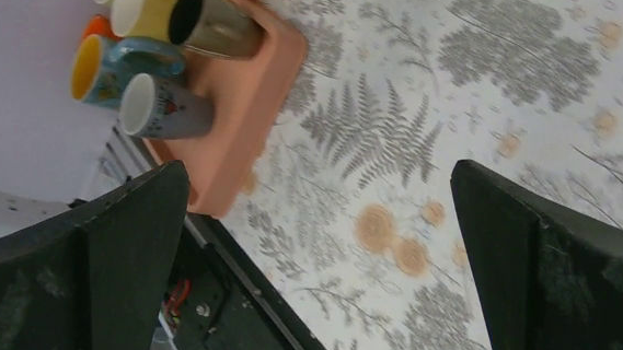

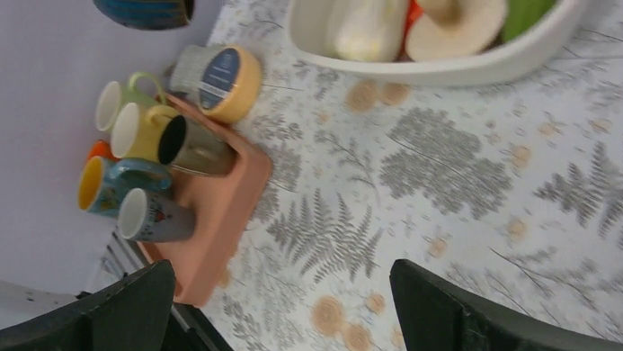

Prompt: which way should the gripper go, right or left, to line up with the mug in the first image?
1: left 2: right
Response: 1

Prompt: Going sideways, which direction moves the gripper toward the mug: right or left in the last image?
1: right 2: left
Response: 2

